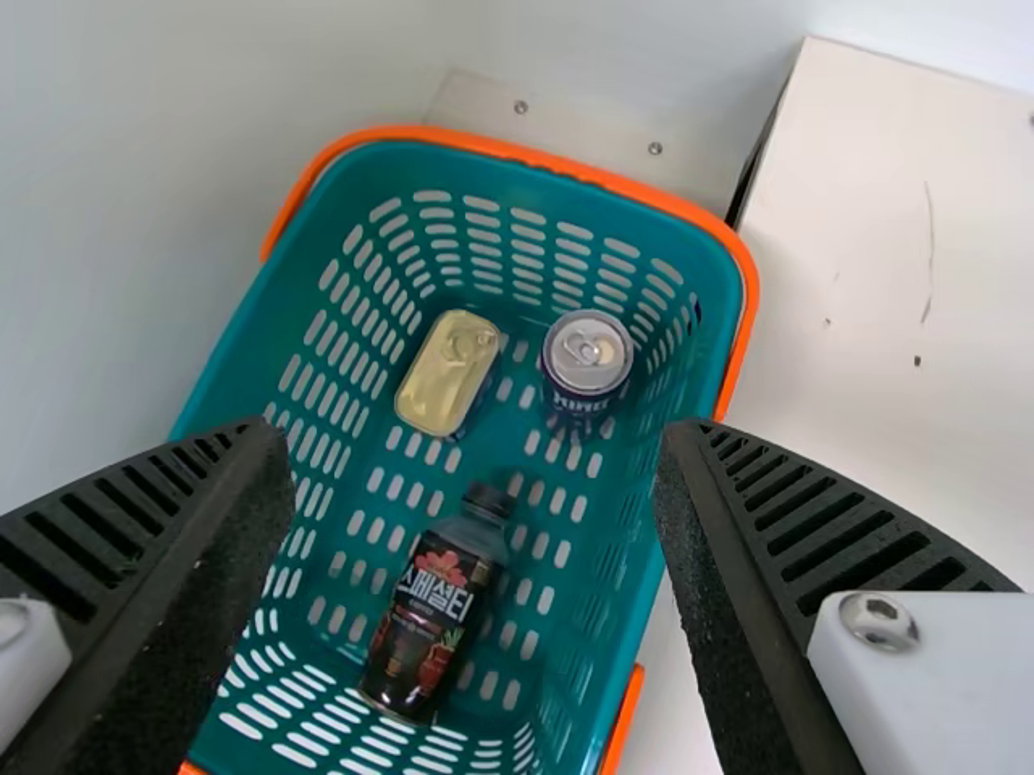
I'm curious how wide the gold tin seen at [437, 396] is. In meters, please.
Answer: 0.055 meters
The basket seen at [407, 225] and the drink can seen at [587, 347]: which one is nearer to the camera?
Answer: the drink can
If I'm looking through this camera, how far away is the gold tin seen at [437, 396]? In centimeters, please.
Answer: 48.4 centimeters
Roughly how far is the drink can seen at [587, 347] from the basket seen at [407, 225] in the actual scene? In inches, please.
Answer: 6.7 inches
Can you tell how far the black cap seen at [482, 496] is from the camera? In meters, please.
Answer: 0.457 meters
